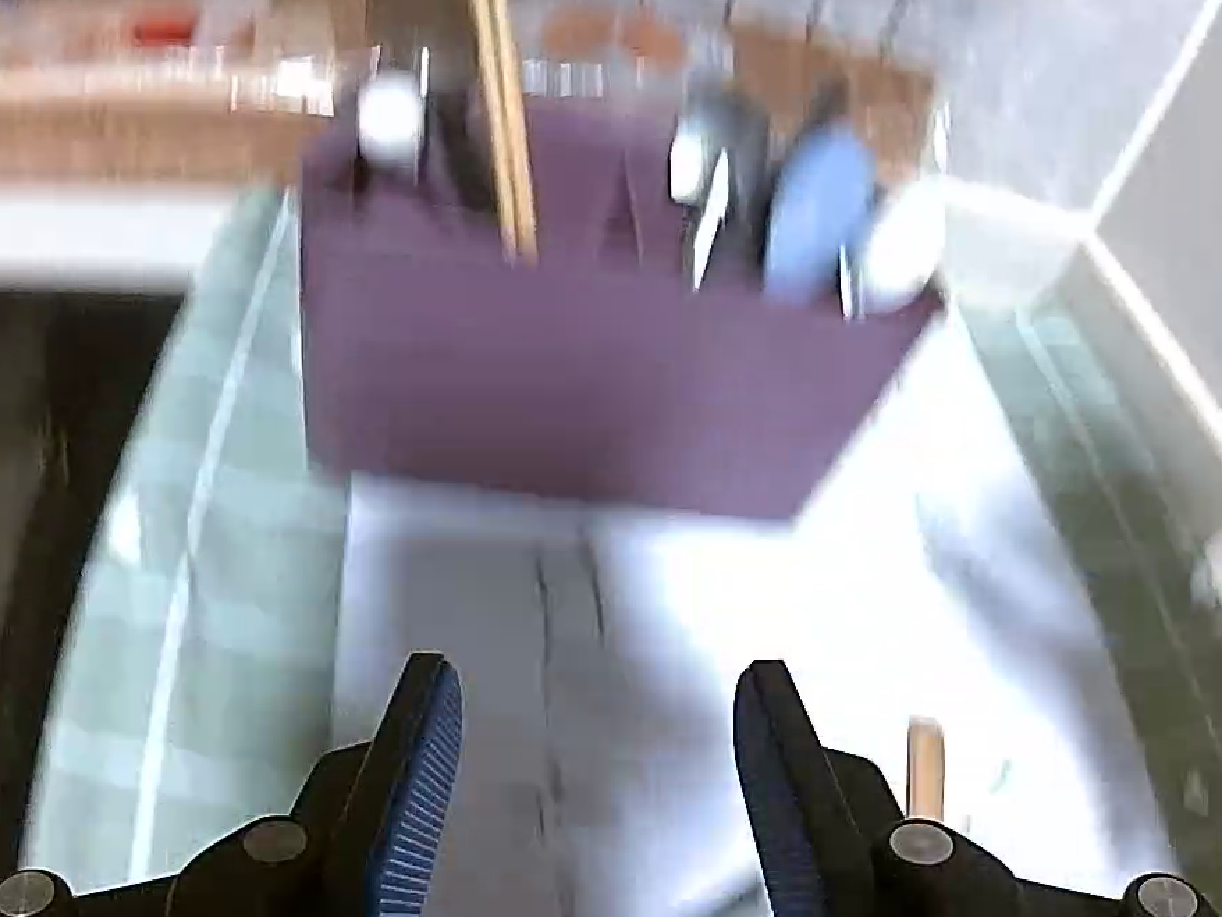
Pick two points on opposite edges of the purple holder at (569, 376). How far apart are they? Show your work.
Actual size: about 12.6 cm
Edge pixels: (589, 502), (635, 129)
Apparent size = sqrt((635 - 589)^2 + (502 - 129)^2) = 376 px
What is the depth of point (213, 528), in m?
0.244
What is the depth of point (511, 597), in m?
0.267
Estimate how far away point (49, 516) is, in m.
0.229
